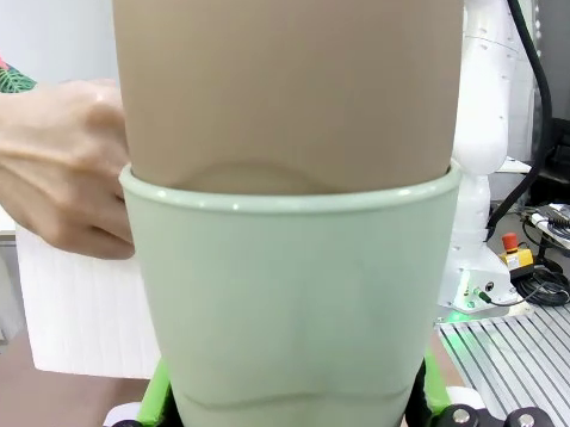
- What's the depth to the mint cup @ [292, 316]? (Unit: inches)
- roughly 2.9 in
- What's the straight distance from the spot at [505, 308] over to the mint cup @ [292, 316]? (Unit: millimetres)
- roughly 912 mm
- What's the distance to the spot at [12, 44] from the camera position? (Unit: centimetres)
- roughly 178.0 cm
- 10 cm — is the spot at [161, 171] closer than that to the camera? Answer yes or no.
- yes
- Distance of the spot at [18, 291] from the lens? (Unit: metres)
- roughly 1.811 m
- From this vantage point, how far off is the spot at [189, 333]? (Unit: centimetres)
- roughly 8.2 cm
